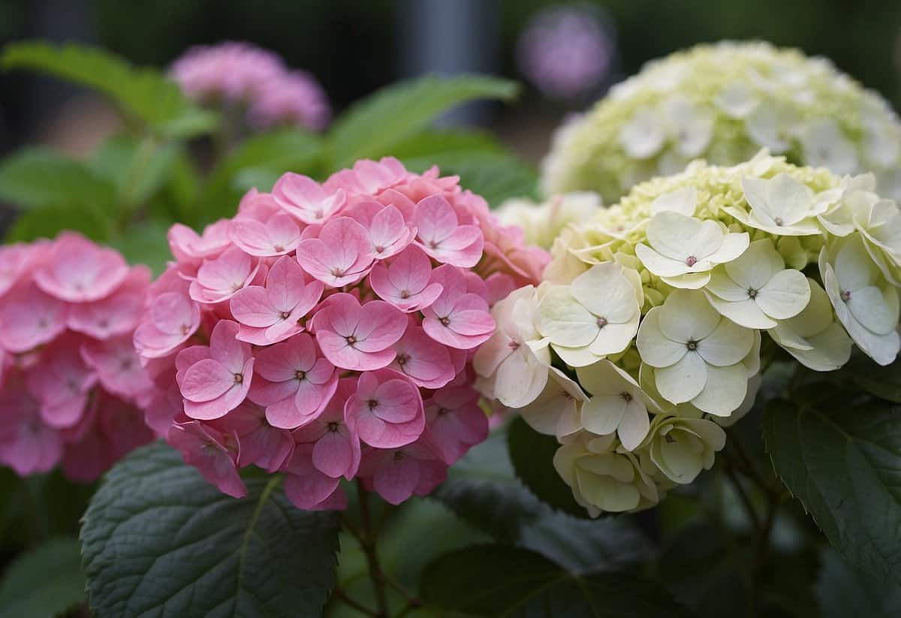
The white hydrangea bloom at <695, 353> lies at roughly 18.0in from the camera.
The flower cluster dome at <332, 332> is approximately 6.1in in width.
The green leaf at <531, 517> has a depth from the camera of 23.2in.
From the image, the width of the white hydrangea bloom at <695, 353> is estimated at 1.8in.
